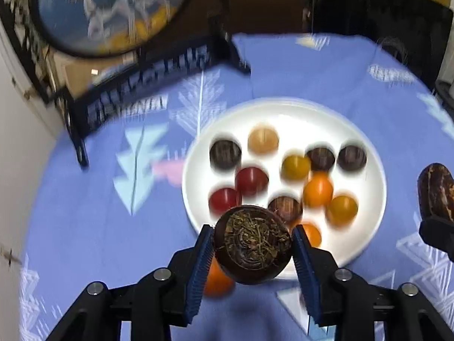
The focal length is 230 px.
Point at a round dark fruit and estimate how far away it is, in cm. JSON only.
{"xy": [252, 245], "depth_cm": 10.3}
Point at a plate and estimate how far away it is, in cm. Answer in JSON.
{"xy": [375, 228], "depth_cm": 22.4}
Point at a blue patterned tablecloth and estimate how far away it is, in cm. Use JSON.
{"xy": [330, 71], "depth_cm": 45.1}
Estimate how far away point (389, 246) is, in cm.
24.1
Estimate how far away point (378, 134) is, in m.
0.341
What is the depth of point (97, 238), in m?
0.261
